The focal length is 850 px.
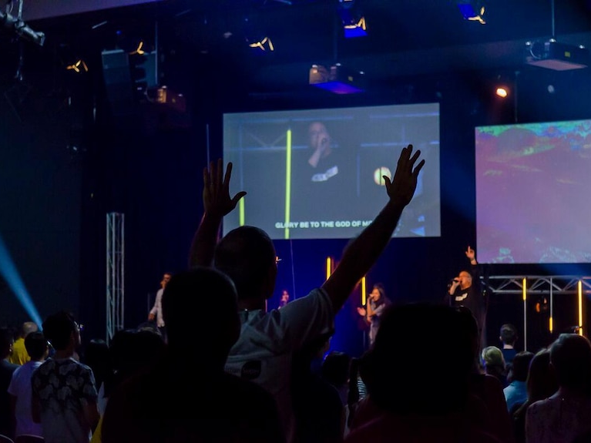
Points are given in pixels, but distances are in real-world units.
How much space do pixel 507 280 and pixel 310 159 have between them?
3052 mm

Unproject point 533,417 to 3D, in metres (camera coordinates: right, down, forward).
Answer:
(0.76, 0.63, 2.73)

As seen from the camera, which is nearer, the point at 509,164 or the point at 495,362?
the point at 495,362

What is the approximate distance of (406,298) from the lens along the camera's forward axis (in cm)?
1153

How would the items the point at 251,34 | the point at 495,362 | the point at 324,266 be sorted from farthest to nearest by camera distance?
the point at 324,266, the point at 251,34, the point at 495,362

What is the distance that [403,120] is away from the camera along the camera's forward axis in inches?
441

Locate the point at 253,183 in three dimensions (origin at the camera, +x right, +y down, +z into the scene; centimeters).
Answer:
(-59, -52, 1185)

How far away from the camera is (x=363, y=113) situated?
1137 centimetres

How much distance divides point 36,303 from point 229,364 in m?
10.4

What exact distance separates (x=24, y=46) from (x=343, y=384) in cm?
908

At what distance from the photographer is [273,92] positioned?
1226 cm

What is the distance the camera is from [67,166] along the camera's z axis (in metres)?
11.7

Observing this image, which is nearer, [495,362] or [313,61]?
[495,362]

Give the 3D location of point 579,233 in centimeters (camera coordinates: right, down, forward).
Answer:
(340, 15, 1022)

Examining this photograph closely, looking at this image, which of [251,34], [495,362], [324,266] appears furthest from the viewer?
[324,266]

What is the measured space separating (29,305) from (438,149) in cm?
586

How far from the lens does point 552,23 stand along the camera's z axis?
9.34 meters

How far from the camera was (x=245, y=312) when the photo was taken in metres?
1.79

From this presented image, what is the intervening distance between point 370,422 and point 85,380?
2.22 metres

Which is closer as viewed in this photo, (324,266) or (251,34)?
(251,34)

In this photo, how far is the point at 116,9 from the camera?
33.0ft

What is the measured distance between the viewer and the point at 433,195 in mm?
11035

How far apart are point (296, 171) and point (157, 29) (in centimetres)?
264
